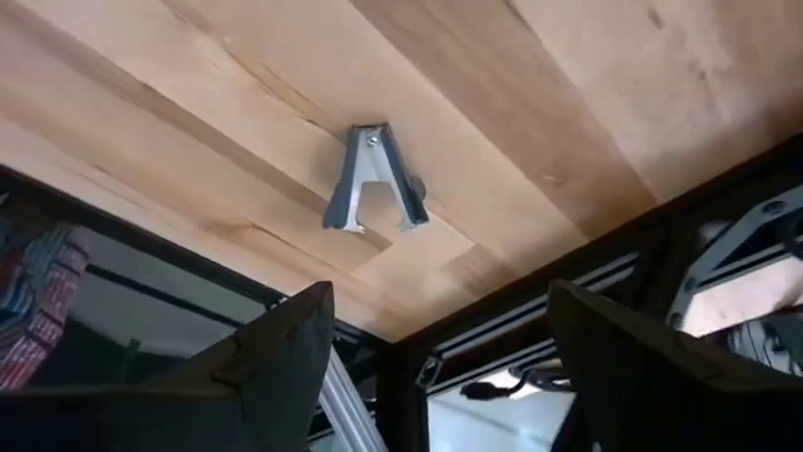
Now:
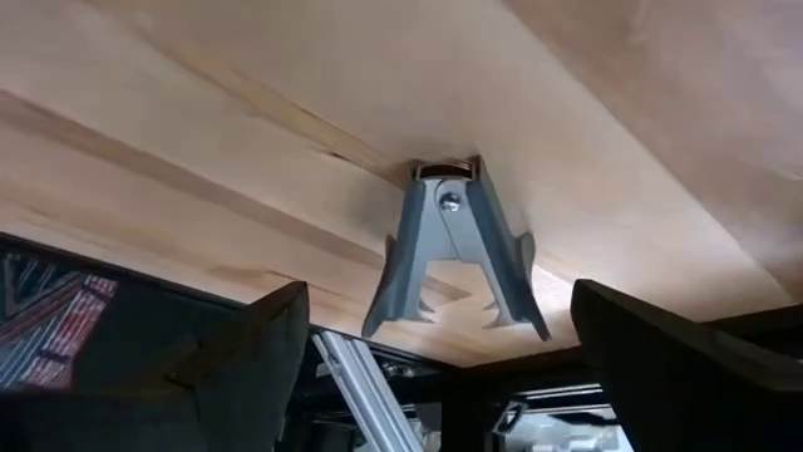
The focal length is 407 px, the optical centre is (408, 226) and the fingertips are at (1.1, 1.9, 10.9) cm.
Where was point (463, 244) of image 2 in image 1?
[381, 172]
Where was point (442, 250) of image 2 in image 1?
[369, 176]
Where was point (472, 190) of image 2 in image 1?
[383, 135]
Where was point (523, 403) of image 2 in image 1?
[438, 358]
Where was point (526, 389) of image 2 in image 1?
[438, 345]
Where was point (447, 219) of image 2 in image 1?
[371, 154]
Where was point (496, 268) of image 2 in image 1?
[400, 191]
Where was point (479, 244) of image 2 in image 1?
[390, 174]
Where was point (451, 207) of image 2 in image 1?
[372, 145]
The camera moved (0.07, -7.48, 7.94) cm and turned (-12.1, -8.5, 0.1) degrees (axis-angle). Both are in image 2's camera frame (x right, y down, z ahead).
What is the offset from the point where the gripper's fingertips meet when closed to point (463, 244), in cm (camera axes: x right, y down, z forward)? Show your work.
Same point in image 1: (381, 172)
Lens distortion: small
Without the rotation = (381, 172) rotated by (12.1, 8.5, -0.1) degrees = (442, 80)
Shift in y = 80 - 244 = -164 px
Pixels from centre = 80 - 226 = -146 px
Depth = (focal length * move down - pixels from centre * move ahead) / shift = (407 * (-7.48) - (-146) * 7.94) / (-164) = (-3044.36 - (-1159.24)) / (-164) = -1885.12 / (-164) = 11.5 cm
Right of the camera = (x - centre x) * depth / focal length = (463 - 408) * 11.5 / 407 = 1.6 cm
Down from the camera = (y - centre y) * depth / focal length = (244 - 226) * 11.5 / 407 = 0.5 cm
From the fingertips = (right, down, depth) - fingertips = (1.6, 0.5, 11.5) - (1.1, 1.9, 10.9) = (0.5, -1.4, 0.6) cm
Between the fingers? maybe
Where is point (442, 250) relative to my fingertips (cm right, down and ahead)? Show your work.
Same point in image 1: (369, 176)
Lens distortion: small
Without the rotation = (369, 176) rotated by (12.1, 8.5, -0.1) degrees = (429, 85)
Shift in y = 85 - 250 = -165 px
Pixels from centre = 85 - 226 = -141 px
Depth = (focal length * move down - pixels from centre * move ahead) / shift = (407 * (-7.48) - (-141) * 7.94) / (-165) = (-3044.36 - (-1119.54)) / (-165) = -1924.82 / (-165) = 11.7 cm
Right of the camera = (x - centre x) * depth / focal length = (442 - 408) * 11.7 / 407 = 1.0 cm
Down from the camera = (y - centre y) * depth / focal length = (250 - 226) * 11.7 / 407 = 0.7 cm
From the fingertips = (right, down, depth) - fingertips = (1.0, 0.7, 11.7) - (1.1, 1.9, 10.9) = (-0.1, -1.2, 0.8) cm
Between the fingers? maybe
